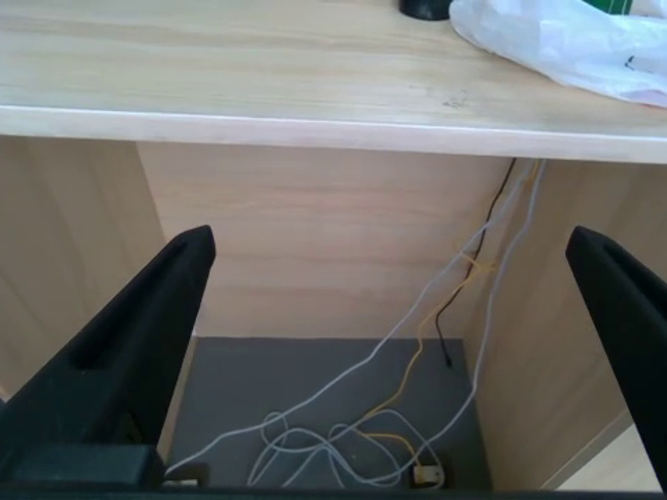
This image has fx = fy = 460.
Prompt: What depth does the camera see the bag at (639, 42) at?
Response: 27.2 centimetres

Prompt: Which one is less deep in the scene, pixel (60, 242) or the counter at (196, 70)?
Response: the counter at (196, 70)

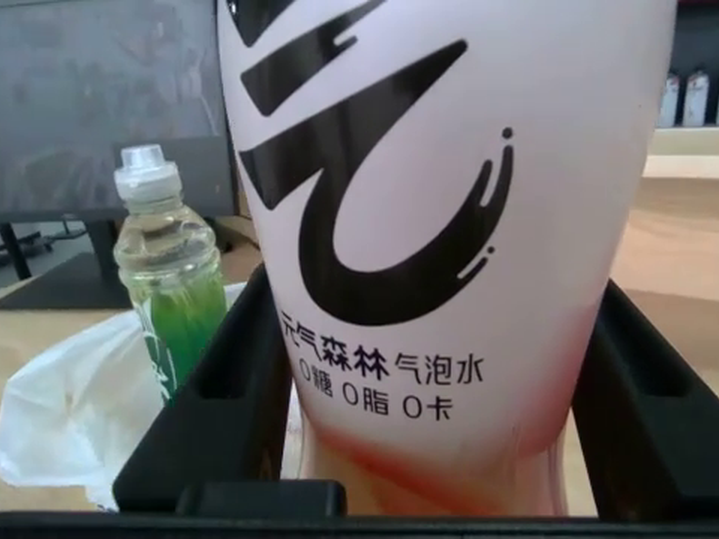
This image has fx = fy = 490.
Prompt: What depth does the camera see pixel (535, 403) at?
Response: 7.8 centimetres

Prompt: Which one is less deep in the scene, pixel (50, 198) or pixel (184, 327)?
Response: pixel (184, 327)

